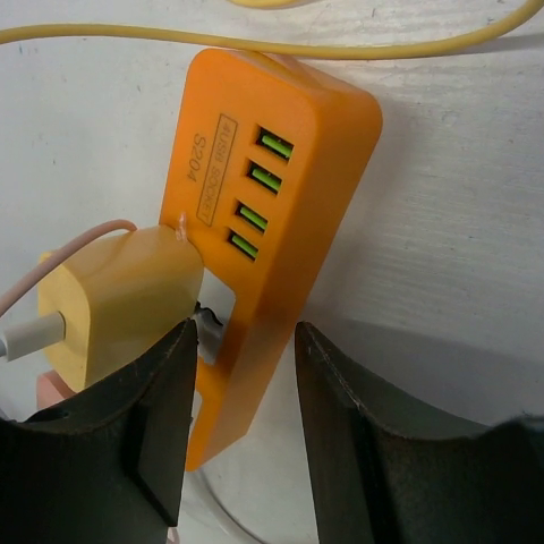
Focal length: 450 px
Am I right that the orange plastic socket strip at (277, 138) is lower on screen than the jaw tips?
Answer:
No
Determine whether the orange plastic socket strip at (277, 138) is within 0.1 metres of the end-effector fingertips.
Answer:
Yes
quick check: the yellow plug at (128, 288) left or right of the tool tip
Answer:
left
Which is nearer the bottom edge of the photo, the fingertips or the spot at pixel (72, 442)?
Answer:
The spot at pixel (72, 442)
